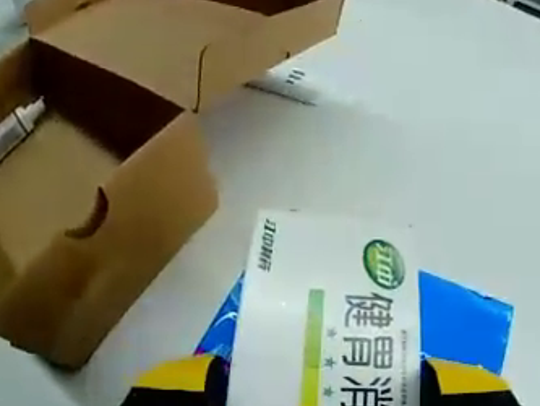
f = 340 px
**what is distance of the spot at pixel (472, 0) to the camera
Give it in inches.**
The spot at pixel (472, 0) appears at a camera distance of 20.6 inches.

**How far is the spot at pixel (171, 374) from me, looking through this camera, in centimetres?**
The spot at pixel (171, 374) appears at a camera distance of 9.2 centimetres.

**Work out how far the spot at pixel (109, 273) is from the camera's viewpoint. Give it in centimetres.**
The spot at pixel (109, 273) lies at roughly 18.0 centimetres from the camera.

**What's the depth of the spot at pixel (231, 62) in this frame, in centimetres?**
The spot at pixel (231, 62) is at a depth of 17.4 centimetres.

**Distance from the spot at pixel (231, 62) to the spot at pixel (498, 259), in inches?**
Straight-line distance, the spot at pixel (498, 259) to the spot at pixel (231, 62): 9.1 inches.

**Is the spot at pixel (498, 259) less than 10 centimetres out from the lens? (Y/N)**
N.

